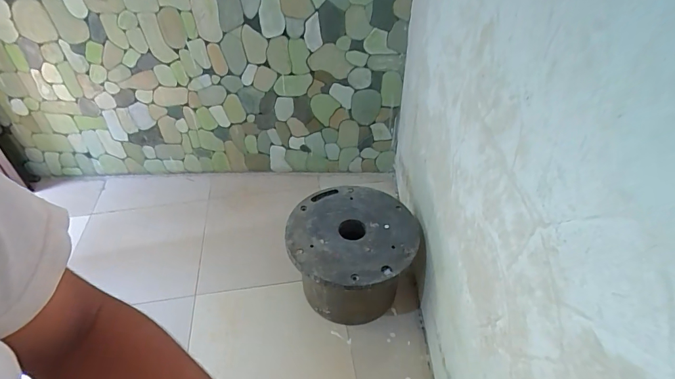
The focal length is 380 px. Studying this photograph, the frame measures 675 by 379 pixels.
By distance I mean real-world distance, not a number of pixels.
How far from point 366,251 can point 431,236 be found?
0.252 metres

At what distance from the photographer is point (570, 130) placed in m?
0.547

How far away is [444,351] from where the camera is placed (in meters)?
1.204

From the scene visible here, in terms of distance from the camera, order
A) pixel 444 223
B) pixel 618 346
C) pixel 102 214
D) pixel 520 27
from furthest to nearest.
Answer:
1. pixel 102 214
2. pixel 444 223
3. pixel 520 27
4. pixel 618 346

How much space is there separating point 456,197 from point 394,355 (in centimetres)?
69.5

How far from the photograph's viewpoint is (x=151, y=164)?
7.098ft

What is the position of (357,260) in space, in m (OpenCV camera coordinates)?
(0.069, 0.247, 1.314)

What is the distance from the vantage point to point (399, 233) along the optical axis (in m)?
1.408

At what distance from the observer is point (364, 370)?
4.590 ft

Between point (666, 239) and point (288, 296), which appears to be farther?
point (288, 296)

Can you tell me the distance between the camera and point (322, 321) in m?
1.506

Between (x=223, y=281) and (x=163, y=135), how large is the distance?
900mm

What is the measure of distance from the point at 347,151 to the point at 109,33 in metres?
1.246

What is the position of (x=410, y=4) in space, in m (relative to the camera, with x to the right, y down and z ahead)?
(0.331, -0.839, 1.715)

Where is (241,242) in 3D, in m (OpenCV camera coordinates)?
(-0.480, 0.264, 1.894)

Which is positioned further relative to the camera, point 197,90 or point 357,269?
point 197,90

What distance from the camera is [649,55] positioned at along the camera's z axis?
1.286 feet

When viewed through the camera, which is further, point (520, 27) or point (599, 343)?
point (520, 27)

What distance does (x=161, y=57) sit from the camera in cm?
170.1

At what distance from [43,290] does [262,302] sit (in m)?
1.396

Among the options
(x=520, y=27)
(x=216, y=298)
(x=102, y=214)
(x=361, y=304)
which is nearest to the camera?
(x=520, y=27)

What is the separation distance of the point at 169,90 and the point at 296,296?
1.162 metres

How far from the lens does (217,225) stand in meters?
1.975
